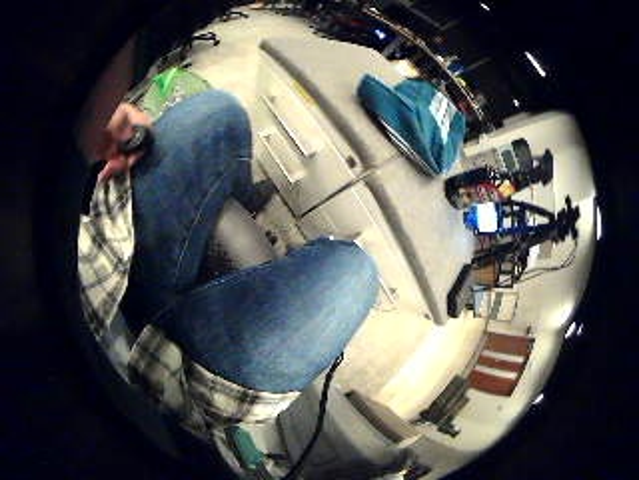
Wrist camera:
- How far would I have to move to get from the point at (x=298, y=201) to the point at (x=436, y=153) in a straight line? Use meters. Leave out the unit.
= 0.406
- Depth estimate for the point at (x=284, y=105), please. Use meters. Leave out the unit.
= 0.247
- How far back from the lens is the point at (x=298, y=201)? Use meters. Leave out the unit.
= 0.494
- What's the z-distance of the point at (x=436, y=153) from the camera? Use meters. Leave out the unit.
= 0.204
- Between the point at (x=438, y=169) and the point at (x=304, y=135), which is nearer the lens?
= point at (x=438, y=169)
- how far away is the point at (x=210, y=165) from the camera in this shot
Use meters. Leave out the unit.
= 0.154
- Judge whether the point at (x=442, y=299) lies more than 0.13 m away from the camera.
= Yes.
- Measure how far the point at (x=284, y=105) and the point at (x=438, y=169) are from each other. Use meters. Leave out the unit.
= 0.322
